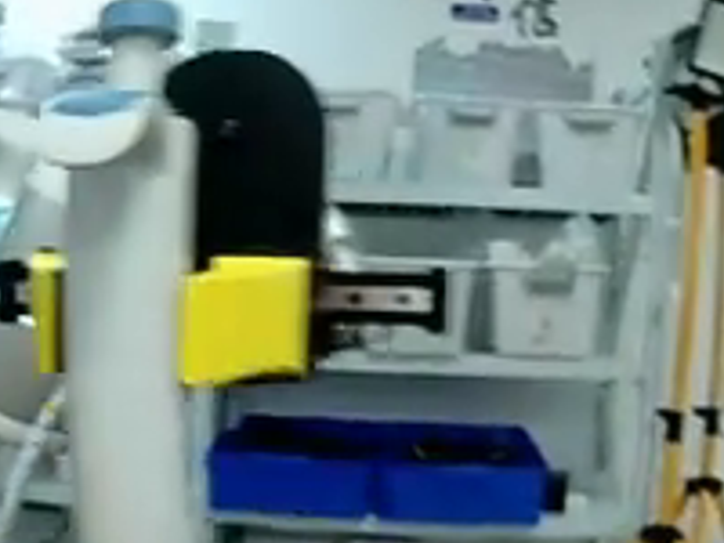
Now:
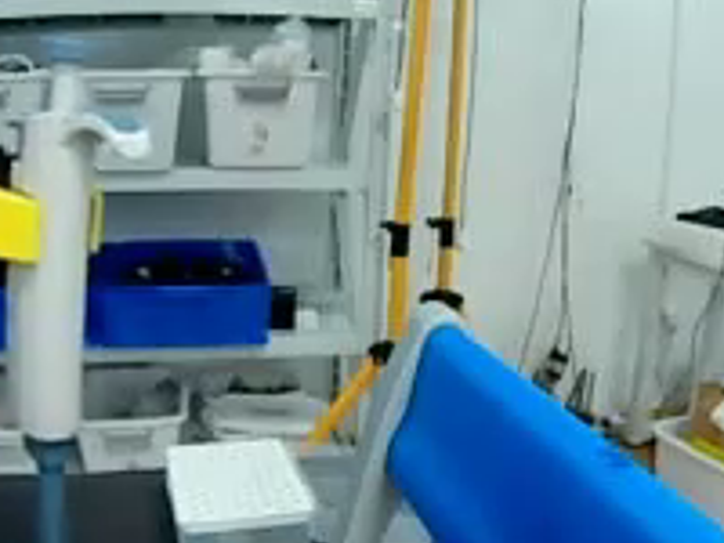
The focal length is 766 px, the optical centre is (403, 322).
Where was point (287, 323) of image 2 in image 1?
[558, 506]
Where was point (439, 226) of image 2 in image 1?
[705, 414]
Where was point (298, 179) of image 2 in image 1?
[577, 368]
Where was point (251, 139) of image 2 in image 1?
[535, 328]
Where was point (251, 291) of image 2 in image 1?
[526, 473]
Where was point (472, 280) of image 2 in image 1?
out of view
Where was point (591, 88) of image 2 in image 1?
out of view
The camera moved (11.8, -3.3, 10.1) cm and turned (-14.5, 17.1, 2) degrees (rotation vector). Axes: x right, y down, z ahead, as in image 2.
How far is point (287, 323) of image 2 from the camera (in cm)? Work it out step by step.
Same point in image 1: (558, 506)
Lens distortion: too large to triangulate
Depth by eye ~ 196.7 cm
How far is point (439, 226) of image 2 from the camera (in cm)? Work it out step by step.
Same point in image 1: (705, 414)
Lens distortion: too large to triangulate
Depth by eye ~ 201.8 cm
